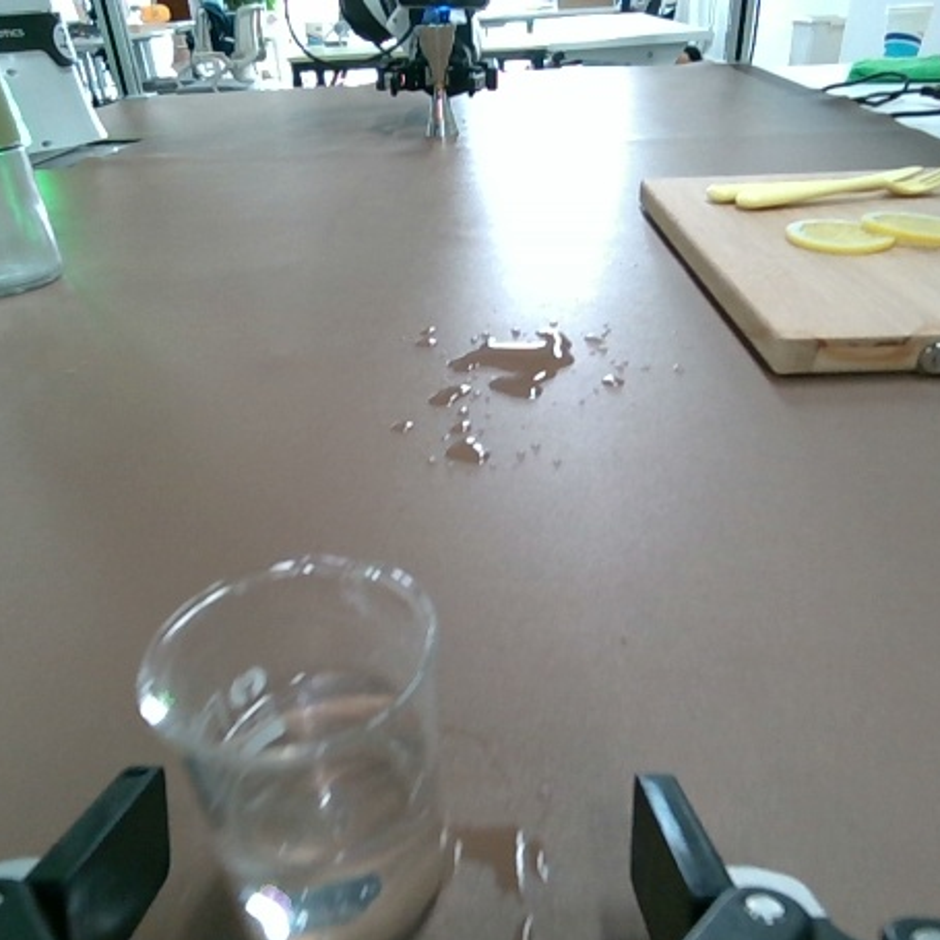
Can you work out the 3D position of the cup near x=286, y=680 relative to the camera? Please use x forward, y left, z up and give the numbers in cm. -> [20.7, 4.5, -4.7]
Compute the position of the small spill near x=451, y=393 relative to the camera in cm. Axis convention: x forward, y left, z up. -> [35.0, 0.4, 4.6]
